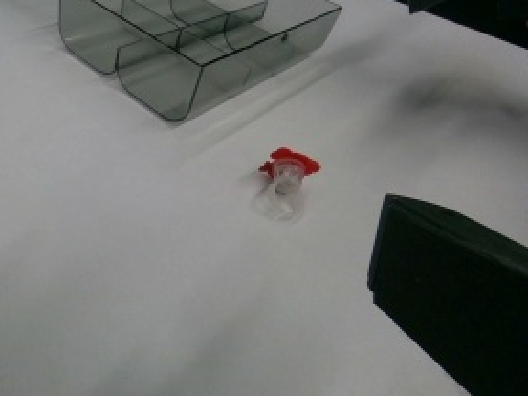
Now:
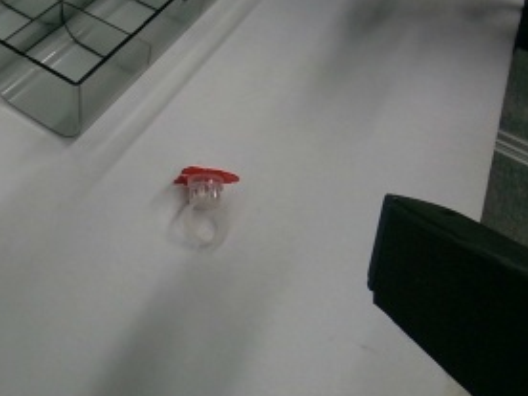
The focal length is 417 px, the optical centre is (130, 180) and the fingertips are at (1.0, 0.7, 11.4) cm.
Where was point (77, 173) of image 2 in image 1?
[178, 147]
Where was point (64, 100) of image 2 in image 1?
[180, 88]
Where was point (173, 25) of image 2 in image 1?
[261, 70]
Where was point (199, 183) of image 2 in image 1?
[285, 166]
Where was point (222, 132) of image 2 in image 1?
[301, 147]
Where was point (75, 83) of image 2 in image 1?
[200, 65]
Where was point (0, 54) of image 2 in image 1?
[137, 49]
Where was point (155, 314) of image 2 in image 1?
[230, 270]
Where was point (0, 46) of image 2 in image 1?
[142, 37]
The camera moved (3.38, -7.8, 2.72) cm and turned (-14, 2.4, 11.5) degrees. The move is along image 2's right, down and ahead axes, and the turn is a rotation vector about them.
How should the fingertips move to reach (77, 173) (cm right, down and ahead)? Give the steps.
Same point in image 1: (178, 147)
Lens distortion: small
Corrected for the turn = (178, 147) rotated by (14, -2.4, -11.5) degrees = (144, 33)
Shift in y = 33 - 173 = -140 px
Pixels from centre = 33 - 180 = -147 px
Depth = (focal length × move down - pixels from centre × move ahead) / shift = (417 × (-7.8) - (-147) × 2.72) / (-140) = (-3252.6 - (-399.84)) / (-140) = -2852.76 / (-140) = 20.4 cm
Right of the camera = (x - centre x) × depth / focal length = (77 - 130) × 20.4 / 417 = -2.6 cm
Down from the camera = (y - centre y) × depth / focal length = (173 - 180) × 20.4 / 417 = -0.3 cm
Offset = (right, down, depth) - fingertips = (-2.6, -0.3, 20.4) - (1.0, 0.7, 11.4) = (-3.6, -1.0, 9.0) cm
Would the fingertips close on that exact spot? no
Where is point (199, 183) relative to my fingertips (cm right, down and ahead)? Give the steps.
Same point in image 1: (285, 166)
Lens distortion: small
Corrected for the turn = (285, 166) rotated by (14, -2.4, -11.5) degrees = (256, 32)
Shift in y = 32 - 183 = -151 px
Pixels from centre = 32 - 180 = -148 px
Depth = (focal length × move down - pixels from centre × move ahead) / shift = (417 × (-7.8) - (-148) × 2.72) / (-151) = (-3252.6 - (-402.56)) / (-151) = -2850.04 / (-151) = 18.9 cm
Right of the camera = (x - centre x) × depth / focal length = (199 - 130) × 18.9 / 417 = 3.1 cm
Down from the camera = (y - centre y) × depth / focal length = (183 - 180) × 18.9 / 417 = 0.1 cm
Offset = (right, down, depth) - fingertips = (3.1, 0.1, 18.9) - (1.0, 0.7, 11.4) = (2.1, -0.6, 7.5) cm
Would the fingertips close on that exact spot? no
